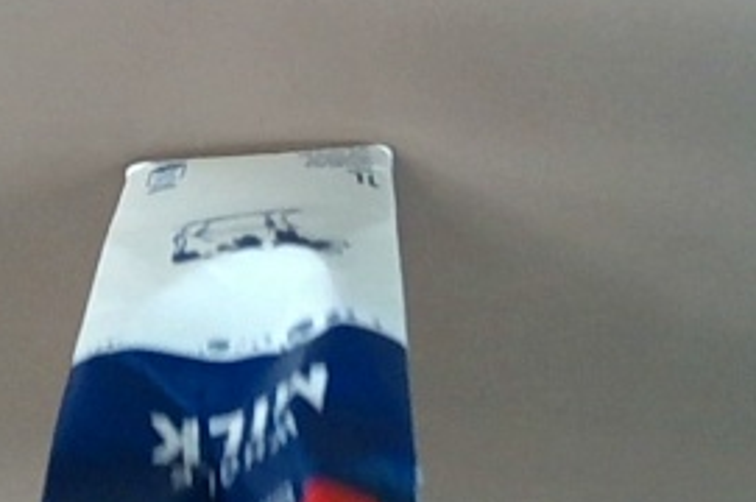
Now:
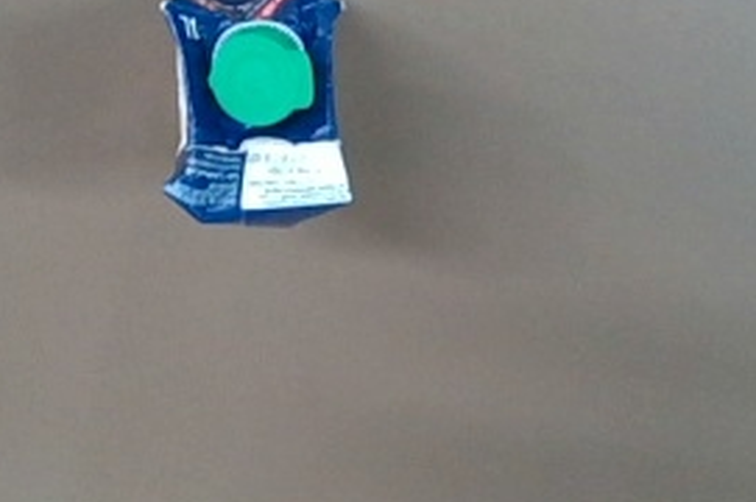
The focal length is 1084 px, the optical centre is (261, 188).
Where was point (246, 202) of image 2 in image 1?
out of view
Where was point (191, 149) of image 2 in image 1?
out of view
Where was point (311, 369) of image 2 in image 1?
out of view
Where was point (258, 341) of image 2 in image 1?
out of view
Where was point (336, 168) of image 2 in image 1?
out of view
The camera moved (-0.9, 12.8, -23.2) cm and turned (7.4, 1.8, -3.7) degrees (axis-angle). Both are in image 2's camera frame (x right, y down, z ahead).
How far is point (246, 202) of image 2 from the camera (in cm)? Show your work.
Same point in image 1: out of view, so can't triangulate
Depth ≈ 35.9 cm
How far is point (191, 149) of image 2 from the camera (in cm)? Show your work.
Same point in image 1: out of view, so can't triangulate
Depth ≈ 36.2 cm
